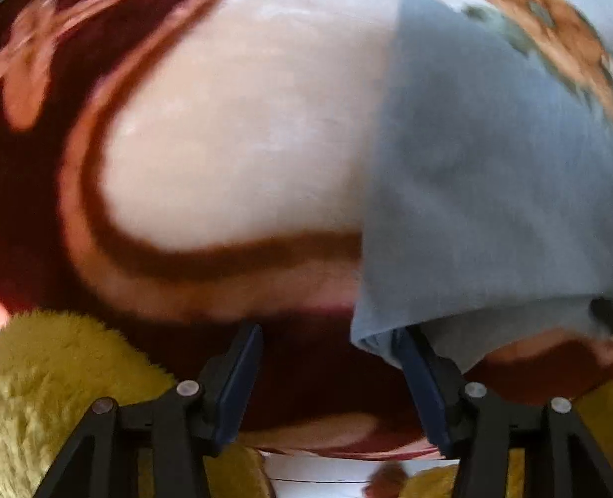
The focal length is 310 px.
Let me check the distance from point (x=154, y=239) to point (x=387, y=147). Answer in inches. From point (x=154, y=239) to point (x=387, y=147) it is 4.4in.
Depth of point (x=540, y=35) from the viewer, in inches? In this image, the depth of point (x=540, y=35) is roughly 9.9in.
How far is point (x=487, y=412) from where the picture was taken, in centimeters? Along the camera's viewing axis, point (x=487, y=412) is 6.1cm out.
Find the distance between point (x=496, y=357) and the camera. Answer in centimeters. Measured from the camera, point (x=496, y=357) is 14.5cm away.
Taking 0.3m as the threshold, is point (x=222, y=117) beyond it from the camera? No
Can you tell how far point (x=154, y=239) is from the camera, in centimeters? Along the camera's viewing axis, point (x=154, y=239) is 11.6cm out.
